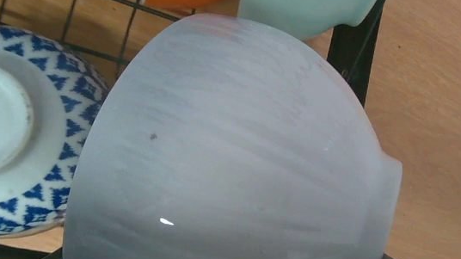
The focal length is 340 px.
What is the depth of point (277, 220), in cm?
7.2
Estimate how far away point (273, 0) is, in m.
0.167
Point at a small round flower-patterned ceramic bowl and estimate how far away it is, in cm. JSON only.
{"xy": [23, 99], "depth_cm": 14.3}
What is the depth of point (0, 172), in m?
0.143
